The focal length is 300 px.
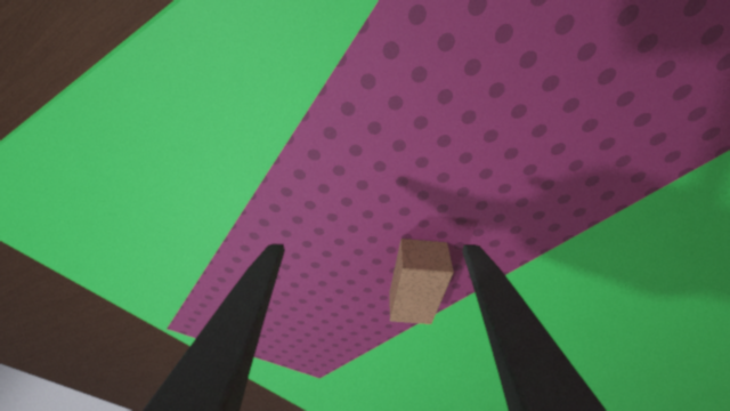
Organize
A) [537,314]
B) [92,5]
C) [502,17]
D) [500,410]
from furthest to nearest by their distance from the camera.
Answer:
[92,5]
[500,410]
[537,314]
[502,17]

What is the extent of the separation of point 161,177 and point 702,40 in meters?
0.33

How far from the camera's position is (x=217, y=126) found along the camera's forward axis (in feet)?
0.64

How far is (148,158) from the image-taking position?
0.21 m

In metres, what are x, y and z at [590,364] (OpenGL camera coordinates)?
(0.286, -0.202, -0.386)

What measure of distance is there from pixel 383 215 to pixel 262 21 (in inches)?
5.75

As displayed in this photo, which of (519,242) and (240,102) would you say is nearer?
(240,102)

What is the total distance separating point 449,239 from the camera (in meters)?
0.25

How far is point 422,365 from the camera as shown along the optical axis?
1.347 feet

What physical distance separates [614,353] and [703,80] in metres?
0.34

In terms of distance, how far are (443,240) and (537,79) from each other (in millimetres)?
133

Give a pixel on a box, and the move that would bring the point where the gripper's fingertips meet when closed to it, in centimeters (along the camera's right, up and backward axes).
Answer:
[419,281], offset (3.9, -4.1, -10.8)

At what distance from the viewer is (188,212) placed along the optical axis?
0.25m

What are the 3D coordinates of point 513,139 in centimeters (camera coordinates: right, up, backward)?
(9.3, 4.1, -19.0)

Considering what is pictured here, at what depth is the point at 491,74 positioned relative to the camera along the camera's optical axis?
16.6 cm

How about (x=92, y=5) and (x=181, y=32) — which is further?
(x=92, y=5)

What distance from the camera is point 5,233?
0.27 m

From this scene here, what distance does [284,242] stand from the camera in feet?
0.86
